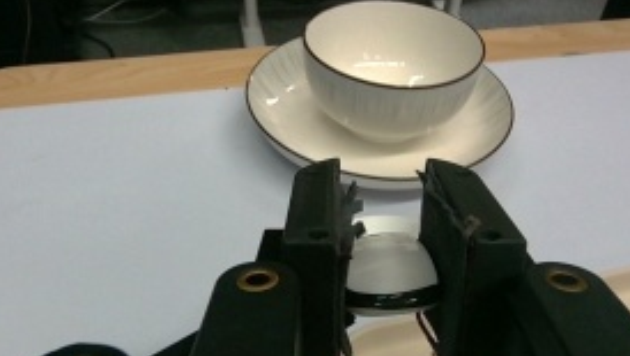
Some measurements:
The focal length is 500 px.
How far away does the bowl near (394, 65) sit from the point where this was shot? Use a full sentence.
The camera's distance to the bowl near (394, 65) comes out to 36.0 centimetres.

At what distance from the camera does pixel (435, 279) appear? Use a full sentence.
The camera's distance to pixel (435, 279) comes out to 9.1 centimetres.

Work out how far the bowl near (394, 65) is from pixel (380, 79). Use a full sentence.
The actual distance between the bowl near (394, 65) and pixel (380, 79) is close to 1.5 centimetres.

